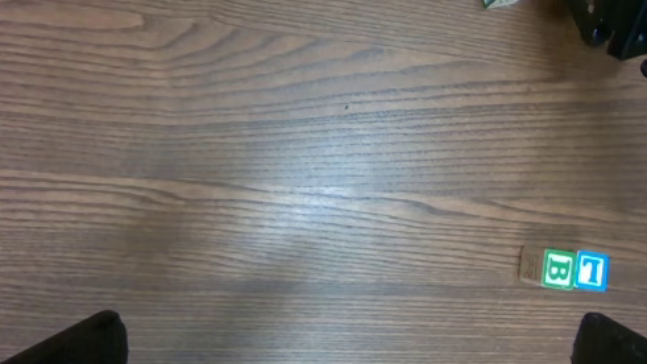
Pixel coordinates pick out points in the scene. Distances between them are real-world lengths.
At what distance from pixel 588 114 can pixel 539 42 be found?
3.15 inches

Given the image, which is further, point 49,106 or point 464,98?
point 464,98

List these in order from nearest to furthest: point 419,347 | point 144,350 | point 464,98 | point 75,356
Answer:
point 75,356, point 144,350, point 419,347, point 464,98

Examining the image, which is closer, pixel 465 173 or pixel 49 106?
pixel 49 106

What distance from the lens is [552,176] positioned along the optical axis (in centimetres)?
37.1

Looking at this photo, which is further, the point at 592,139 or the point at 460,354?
the point at 592,139

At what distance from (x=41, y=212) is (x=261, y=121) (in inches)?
6.47

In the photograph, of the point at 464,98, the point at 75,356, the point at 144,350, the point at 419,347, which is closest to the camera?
the point at 75,356

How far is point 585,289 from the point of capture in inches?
14.55

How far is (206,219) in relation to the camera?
1.048ft

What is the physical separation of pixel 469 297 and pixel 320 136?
0.181 m

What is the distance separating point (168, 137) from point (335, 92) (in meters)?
0.132

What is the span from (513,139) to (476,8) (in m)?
0.120

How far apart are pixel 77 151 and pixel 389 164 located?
231 millimetres

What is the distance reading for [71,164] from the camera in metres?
0.307

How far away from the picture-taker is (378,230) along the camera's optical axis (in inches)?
13.43

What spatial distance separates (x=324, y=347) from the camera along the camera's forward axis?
1.075 feet

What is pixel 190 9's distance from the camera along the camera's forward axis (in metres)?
0.330

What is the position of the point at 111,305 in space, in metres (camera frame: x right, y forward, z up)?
(-0.148, 0.304, -0.086)

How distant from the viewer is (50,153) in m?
0.305

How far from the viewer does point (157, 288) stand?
1.018ft

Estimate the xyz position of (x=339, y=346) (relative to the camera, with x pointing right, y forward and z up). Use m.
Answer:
(0.013, 0.329, -0.127)

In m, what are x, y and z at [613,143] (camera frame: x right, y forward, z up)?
(0.271, 0.385, 0.036)
